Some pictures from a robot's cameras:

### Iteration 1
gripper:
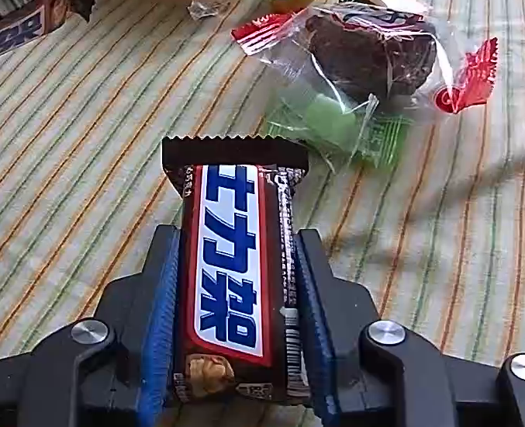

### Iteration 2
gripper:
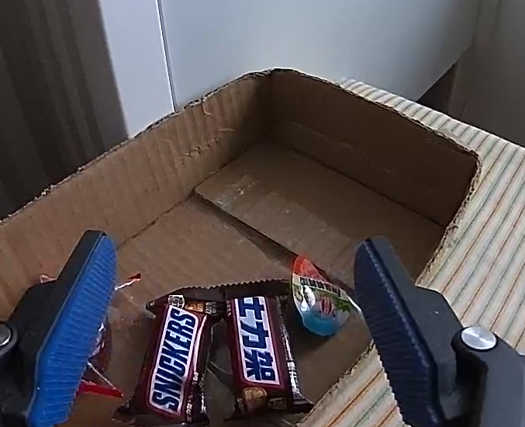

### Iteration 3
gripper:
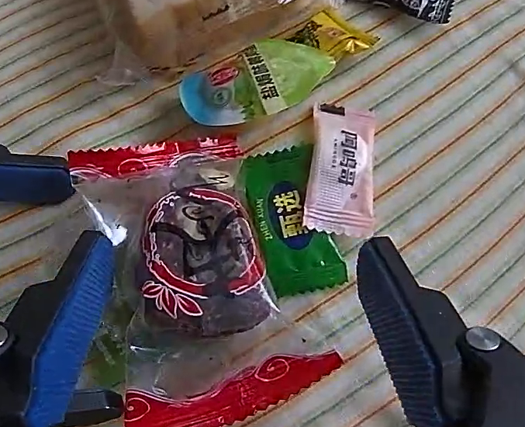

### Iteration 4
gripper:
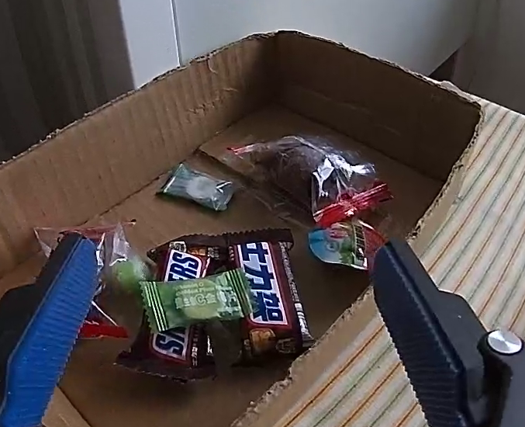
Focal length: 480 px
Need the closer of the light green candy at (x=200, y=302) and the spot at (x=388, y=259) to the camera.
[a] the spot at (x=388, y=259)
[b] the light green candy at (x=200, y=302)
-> a
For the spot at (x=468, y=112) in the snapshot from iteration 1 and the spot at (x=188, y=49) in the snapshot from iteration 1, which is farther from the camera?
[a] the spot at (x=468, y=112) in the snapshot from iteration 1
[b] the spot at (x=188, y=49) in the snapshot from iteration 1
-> b
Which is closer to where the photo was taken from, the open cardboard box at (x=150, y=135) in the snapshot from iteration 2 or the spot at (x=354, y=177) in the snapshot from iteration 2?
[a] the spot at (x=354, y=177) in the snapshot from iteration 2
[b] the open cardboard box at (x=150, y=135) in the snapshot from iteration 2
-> b
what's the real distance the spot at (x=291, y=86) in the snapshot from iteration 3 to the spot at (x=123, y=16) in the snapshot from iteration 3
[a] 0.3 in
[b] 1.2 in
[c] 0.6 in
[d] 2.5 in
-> d
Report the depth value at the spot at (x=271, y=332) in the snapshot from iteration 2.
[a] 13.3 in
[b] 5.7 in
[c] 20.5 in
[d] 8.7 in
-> d
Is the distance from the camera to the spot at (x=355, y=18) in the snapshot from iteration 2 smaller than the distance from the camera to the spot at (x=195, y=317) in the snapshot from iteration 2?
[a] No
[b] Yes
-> a
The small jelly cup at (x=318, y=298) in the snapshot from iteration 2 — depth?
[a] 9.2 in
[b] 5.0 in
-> a
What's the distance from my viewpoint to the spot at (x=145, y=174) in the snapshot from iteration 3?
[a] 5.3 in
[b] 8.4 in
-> a
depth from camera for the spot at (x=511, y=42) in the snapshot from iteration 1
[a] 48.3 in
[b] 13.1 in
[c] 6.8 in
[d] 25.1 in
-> c
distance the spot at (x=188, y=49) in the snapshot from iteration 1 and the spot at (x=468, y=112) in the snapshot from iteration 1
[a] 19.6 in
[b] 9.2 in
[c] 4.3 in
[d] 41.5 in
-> c
